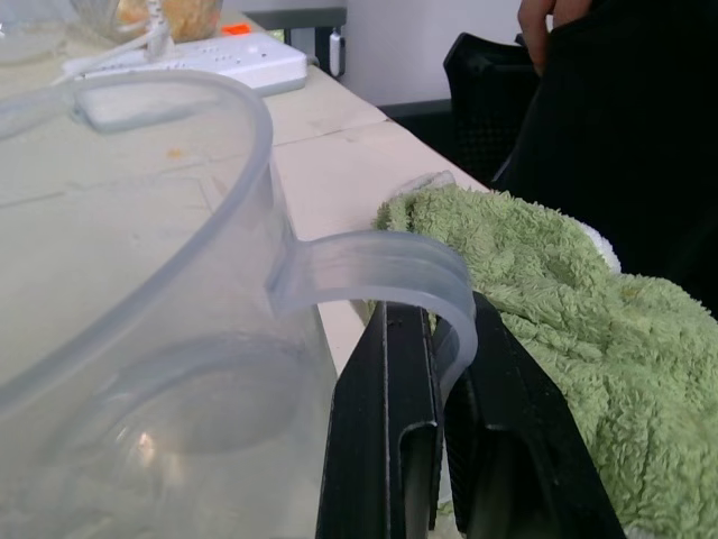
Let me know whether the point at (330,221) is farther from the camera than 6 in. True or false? True
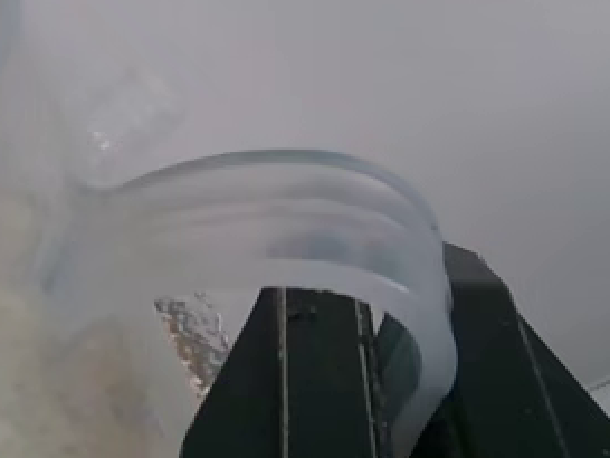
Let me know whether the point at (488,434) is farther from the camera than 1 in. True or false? True
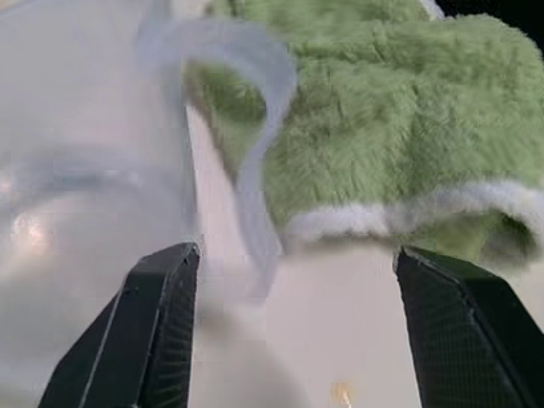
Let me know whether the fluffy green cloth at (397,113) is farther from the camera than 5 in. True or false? True
